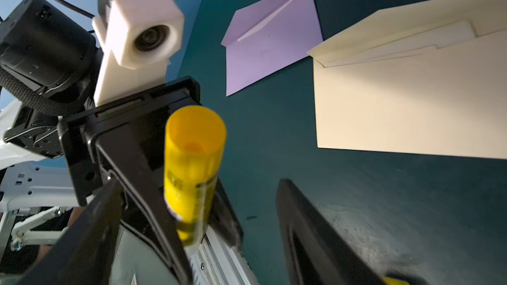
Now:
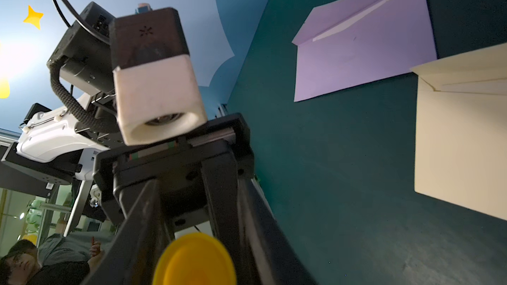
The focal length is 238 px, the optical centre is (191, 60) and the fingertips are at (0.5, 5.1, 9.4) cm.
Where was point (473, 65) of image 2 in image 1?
[344, 43]
